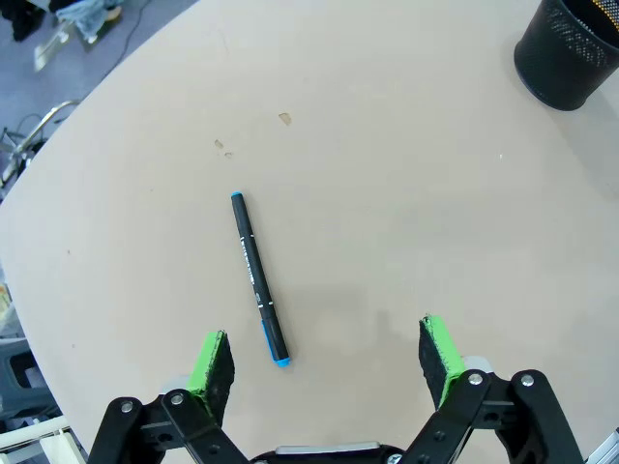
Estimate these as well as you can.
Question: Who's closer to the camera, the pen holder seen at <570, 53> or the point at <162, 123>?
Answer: pen holder seen at <570, 53>

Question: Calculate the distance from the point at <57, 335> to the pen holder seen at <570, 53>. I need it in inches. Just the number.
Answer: 19.8

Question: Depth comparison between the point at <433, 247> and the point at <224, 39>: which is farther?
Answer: point at <224, 39>

